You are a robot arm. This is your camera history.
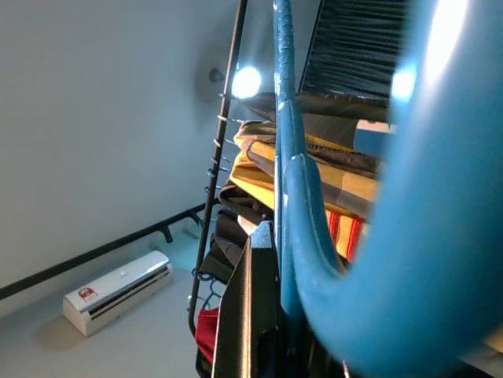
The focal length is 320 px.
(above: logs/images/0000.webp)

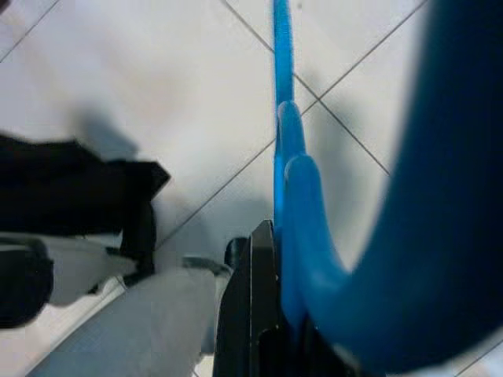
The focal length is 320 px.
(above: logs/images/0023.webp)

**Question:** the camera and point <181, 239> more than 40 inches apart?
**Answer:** no

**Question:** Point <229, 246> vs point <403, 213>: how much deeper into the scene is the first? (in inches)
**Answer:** Roughly 23.9 inches.

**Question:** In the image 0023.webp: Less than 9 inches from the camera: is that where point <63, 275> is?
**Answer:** no

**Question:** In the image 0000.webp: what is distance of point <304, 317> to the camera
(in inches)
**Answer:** I'd say 2.6 inches.

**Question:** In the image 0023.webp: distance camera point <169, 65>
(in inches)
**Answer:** Its depth is about 25.6 inches.

